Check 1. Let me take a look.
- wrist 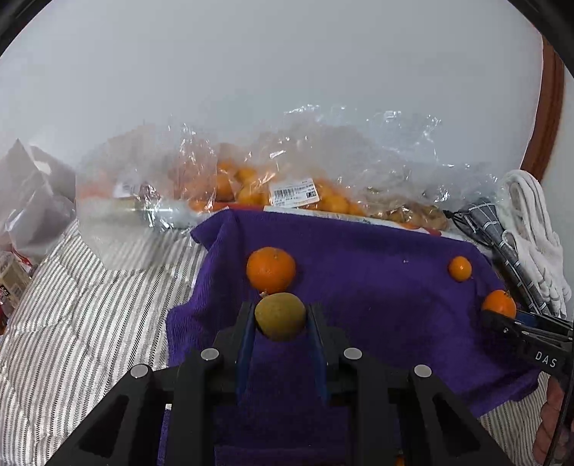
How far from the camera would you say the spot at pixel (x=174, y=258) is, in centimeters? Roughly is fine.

21 cm

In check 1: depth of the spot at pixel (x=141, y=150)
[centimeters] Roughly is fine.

24 cm

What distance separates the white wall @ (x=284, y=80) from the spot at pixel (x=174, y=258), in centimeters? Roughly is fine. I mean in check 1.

27 cm

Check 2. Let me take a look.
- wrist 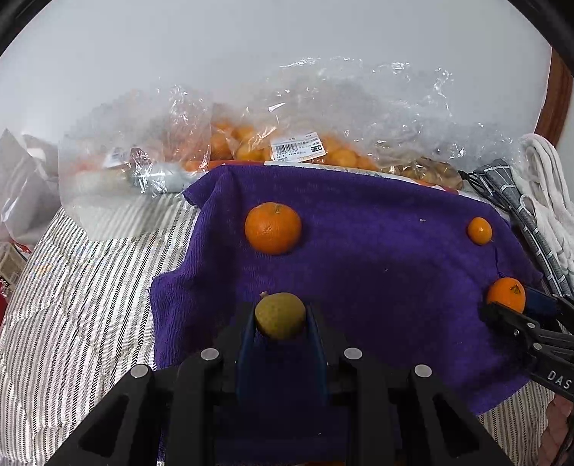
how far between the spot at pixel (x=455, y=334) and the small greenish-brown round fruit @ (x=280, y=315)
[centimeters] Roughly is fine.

14 cm

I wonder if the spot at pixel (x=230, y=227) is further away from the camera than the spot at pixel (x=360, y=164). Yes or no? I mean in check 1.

no

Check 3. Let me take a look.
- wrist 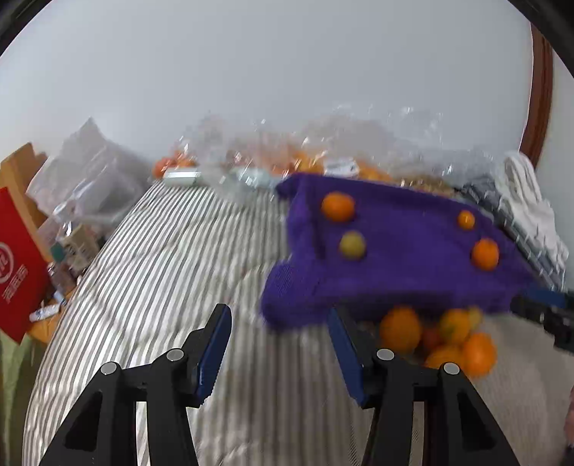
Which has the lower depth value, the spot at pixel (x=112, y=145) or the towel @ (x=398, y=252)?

the towel @ (x=398, y=252)

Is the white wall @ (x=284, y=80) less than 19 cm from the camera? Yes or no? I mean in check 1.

no

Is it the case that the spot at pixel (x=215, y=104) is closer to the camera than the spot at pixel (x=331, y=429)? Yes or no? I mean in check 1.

no

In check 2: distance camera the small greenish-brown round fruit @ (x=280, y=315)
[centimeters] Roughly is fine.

11 cm

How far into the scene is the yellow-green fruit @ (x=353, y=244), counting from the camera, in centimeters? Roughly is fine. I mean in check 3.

22 cm

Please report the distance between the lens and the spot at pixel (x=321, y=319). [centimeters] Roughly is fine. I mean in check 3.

17 cm

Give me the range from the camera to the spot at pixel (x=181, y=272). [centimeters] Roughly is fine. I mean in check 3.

20 cm

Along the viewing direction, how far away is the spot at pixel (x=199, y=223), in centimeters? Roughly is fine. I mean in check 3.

27 cm

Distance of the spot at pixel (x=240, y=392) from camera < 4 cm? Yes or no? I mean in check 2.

no

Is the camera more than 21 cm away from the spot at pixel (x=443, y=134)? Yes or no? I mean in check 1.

yes

